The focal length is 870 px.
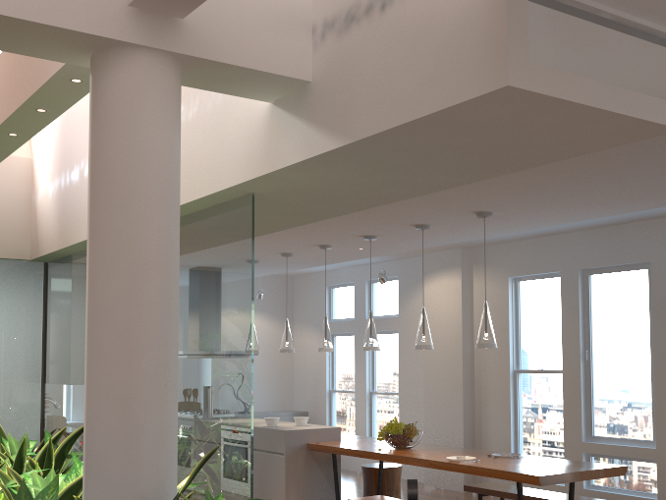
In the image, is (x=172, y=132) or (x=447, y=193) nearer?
(x=172, y=132)

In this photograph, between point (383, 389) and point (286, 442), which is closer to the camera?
point (286, 442)

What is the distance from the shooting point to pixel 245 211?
433 cm

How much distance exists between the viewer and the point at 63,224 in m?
6.39

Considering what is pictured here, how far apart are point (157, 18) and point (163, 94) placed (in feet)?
0.89

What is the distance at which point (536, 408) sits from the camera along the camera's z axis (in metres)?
8.83

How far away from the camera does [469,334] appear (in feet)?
31.7

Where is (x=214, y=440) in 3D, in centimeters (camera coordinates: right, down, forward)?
(-61, 98, 446)

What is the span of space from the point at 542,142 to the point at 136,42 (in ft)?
5.01

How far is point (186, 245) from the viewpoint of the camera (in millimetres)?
4913

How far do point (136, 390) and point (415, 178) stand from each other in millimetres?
1589

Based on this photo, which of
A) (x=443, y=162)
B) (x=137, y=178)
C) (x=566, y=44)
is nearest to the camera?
(x=566, y=44)

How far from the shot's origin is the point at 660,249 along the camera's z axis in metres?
7.62

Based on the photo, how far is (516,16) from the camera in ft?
8.72

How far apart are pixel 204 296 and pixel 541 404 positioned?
5.16 m

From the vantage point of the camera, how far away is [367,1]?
3.28 m

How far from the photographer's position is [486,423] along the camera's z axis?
9328mm

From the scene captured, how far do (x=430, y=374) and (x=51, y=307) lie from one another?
4.57 m

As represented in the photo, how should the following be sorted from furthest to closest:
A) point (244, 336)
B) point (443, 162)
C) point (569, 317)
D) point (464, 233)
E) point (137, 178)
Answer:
point (569, 317)
point (464, 233)
point (244, 336)
point (443, 162)
point (137, 178)

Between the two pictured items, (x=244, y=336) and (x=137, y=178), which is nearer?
(x=137, y=178)

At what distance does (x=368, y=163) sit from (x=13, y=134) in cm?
235

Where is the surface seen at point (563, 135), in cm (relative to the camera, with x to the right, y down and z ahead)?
(84, -42, 317)

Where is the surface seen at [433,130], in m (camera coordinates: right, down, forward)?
(0.36, -0.43, 3.12)
